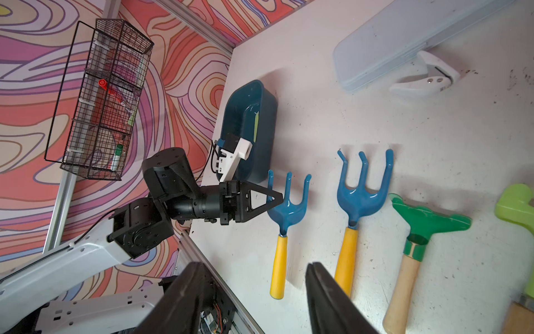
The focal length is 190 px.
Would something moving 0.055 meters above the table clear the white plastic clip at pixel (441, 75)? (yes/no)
Yes

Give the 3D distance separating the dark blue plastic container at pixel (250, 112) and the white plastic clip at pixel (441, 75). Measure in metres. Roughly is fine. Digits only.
0.42

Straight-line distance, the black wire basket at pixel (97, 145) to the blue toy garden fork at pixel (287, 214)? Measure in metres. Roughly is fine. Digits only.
0.56

